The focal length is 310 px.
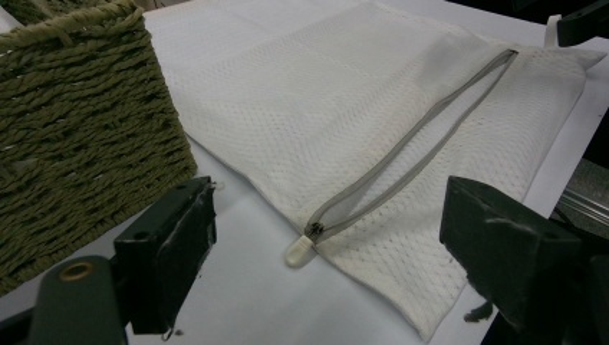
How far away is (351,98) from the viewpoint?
0.318 m

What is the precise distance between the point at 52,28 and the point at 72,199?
8.8 centimetres

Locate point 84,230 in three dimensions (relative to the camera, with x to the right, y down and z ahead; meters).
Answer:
(-0.131, 0.034, 0.184)

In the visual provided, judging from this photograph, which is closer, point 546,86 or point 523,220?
point 523,220

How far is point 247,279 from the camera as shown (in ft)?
0.592

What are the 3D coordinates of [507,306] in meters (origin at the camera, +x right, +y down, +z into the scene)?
(0.045, 0.030, 0.068)

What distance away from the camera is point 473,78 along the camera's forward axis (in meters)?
0.351

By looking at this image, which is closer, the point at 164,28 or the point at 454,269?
the point at 454,269

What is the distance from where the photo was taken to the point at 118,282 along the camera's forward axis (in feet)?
0.207

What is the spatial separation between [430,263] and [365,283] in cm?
4.5

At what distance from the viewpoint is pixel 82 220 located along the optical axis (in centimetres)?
18.0

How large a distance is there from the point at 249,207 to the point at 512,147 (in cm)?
23.6

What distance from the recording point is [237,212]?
0.213m

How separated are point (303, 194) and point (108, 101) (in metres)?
0.131

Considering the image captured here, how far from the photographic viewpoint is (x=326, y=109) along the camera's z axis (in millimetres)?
302

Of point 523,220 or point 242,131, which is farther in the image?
point 242,131

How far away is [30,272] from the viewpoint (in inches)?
6.79

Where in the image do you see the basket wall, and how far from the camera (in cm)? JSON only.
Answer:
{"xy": [78, 137], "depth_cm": 15.8}
